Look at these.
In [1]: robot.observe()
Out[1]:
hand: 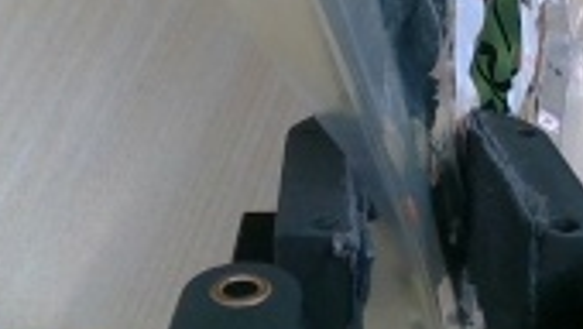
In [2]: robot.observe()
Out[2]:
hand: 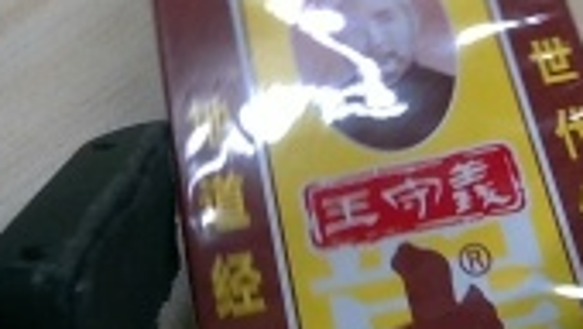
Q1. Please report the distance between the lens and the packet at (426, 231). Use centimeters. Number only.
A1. 9.5

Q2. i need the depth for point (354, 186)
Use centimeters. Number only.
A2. 9.7

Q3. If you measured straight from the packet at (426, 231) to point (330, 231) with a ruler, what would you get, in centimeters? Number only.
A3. 1.2

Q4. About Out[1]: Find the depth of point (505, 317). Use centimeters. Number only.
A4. 7.9

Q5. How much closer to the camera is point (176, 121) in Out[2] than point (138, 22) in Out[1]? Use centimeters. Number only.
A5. 11.8

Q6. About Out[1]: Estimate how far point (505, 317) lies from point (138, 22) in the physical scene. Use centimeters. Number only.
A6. 15.5

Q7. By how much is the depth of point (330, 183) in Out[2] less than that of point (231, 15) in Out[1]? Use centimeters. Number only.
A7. 11.7

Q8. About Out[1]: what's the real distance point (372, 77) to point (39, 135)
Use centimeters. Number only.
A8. 12.0

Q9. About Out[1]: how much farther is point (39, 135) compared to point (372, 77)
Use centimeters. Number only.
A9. 9.8

